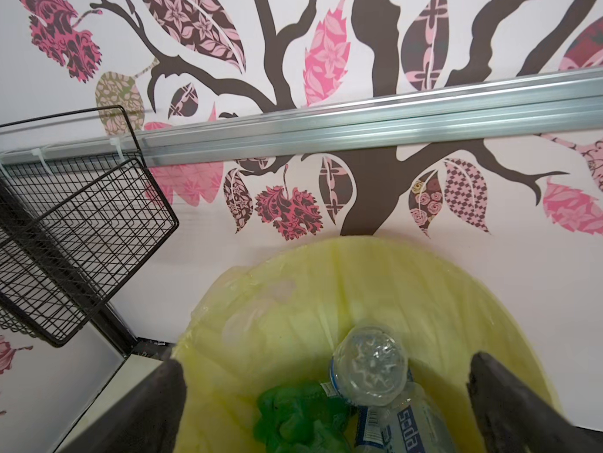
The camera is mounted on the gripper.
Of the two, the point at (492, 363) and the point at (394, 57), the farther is the point at (394, 57).
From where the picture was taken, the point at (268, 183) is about 341 millimetres away.
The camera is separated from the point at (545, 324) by 328 millimetres.
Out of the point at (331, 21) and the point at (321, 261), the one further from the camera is the point at (321, 261).
